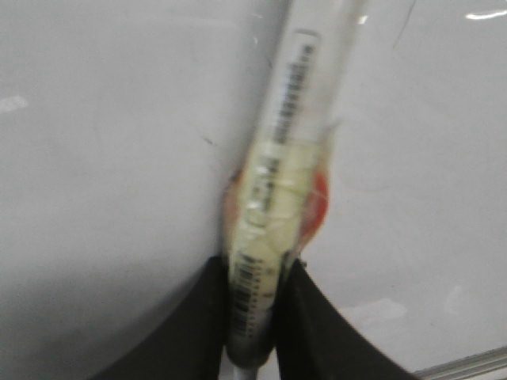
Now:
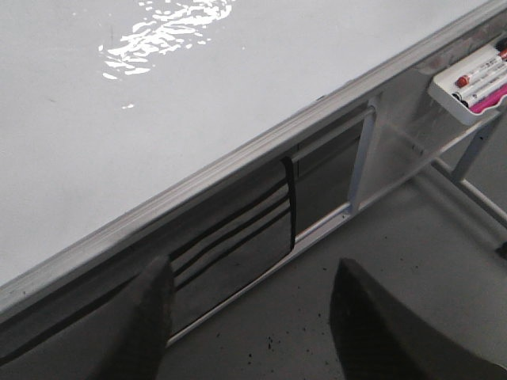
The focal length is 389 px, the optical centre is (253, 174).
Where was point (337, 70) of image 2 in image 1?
out of view
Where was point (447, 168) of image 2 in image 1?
out of view
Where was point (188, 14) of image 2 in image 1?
out of view
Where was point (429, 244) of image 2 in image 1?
out of view
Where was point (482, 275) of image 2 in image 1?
out of view
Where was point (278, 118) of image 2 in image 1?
out of view
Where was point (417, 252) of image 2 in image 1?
out of view
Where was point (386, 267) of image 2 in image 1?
out of view
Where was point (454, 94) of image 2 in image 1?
out of view
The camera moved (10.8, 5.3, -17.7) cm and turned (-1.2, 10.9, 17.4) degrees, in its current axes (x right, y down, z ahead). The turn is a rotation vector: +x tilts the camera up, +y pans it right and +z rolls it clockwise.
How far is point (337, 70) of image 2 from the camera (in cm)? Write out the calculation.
Same point in image 1: out of view, so can't triangulate
Estimated depth ~ 37.3 cm
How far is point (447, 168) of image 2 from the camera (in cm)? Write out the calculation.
Same point in image 1: out of view, so can't triangulate
Estimated depth ~ 118.4 cm
